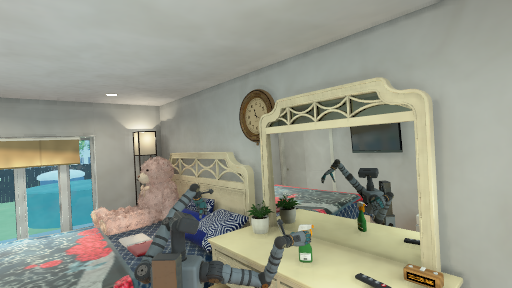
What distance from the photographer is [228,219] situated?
2480 millimetres

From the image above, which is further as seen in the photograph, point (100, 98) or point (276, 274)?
point (100, 98)

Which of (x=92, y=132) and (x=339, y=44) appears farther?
(x=92, y=132)

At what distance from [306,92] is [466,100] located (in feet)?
3.346

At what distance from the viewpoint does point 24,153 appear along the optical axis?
3239mm

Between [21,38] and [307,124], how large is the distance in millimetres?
1886

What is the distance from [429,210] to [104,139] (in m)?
3.965

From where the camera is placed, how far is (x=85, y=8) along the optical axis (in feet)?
4.256

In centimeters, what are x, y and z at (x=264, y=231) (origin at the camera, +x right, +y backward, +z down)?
(6.9, -215.0, 70.7)

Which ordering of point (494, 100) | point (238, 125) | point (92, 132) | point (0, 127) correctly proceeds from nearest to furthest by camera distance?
point (494, 100), point (238, 125), point (0, 127), point (92, 132)

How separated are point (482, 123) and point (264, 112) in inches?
60.95

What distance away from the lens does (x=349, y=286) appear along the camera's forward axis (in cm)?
132.2

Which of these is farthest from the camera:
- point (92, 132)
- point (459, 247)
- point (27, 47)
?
point (92, 132)

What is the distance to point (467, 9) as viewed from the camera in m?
1.320

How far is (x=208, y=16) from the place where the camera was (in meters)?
1.440

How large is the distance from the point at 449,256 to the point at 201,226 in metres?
1.918

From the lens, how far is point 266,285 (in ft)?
4.572

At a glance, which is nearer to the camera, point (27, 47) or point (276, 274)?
point (276, 274)

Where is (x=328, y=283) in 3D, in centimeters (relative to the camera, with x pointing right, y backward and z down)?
(37.1, -136.0, 71.3)

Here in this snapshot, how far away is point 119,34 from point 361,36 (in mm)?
1519

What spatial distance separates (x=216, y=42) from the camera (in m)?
1.807

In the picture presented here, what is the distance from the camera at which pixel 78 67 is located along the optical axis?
86.12 inches

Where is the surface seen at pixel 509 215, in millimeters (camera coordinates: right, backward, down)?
(1176, -1234, 332)
